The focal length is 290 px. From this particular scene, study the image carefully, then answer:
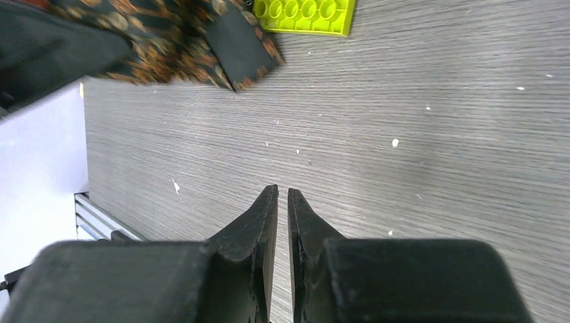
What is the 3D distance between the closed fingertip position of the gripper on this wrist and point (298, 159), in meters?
0.098

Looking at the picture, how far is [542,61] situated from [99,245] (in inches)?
7.70

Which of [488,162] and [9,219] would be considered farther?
[9,219]

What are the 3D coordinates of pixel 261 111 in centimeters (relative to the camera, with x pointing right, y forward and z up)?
(-2.3, 26.5, 4.6)

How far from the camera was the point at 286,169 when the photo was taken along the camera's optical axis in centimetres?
25.4

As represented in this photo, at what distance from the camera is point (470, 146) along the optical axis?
0.547ft

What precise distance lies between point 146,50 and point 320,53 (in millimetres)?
127

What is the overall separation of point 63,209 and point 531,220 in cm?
77.4

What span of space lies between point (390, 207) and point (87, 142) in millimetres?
583

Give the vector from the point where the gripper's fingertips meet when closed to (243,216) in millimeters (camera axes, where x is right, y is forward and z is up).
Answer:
(-12, -46, -2)

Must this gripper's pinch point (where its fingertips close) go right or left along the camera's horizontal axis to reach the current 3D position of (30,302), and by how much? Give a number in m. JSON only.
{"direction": "left", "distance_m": 0.024}

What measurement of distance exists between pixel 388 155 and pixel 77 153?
0.673 meters

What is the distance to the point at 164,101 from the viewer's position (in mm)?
366

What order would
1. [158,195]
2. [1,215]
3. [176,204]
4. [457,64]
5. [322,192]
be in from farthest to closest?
[1,215]
[158,195]
[176,204]
[322,192]
[457,64]

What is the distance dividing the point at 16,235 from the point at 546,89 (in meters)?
0.807

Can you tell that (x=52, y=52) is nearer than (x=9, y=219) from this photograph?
Yes

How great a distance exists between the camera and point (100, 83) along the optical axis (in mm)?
487

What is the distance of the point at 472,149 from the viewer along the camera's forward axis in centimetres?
16.6

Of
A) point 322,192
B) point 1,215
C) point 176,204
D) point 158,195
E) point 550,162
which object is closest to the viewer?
point 550,162

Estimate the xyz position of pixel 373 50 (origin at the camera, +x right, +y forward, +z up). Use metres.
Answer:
(0.059, 0.196, 0.075)

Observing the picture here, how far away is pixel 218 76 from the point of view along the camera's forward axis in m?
0.226

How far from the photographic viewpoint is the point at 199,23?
22.0cm

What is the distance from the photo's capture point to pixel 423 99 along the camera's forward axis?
7.08 inches

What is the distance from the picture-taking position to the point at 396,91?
18.9 centimetres

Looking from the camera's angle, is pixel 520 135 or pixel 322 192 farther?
pixel 322 192

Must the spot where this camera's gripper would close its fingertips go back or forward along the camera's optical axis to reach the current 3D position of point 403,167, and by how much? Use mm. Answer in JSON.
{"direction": "forward", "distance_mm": 42}

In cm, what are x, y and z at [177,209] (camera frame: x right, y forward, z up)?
(-14.1, 37.3, -6.1)
